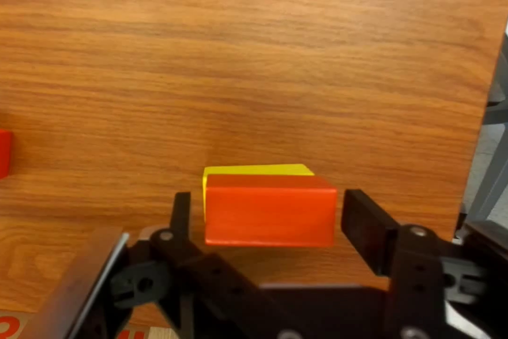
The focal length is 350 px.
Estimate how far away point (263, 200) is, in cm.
14.5
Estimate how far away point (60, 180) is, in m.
0.223
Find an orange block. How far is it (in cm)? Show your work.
Pixel: (270, 215)
Edges: (206, 209), (334, 211)
Apparent span = sqrt((334 - 206)^2 + (211 - 209)^2) = 128 px
Real span ≈ 5.5 cm
Depth = focal length * real span / apparent span = 350 * 5.5 / 128 = 15.0 cm
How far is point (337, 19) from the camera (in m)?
0.197
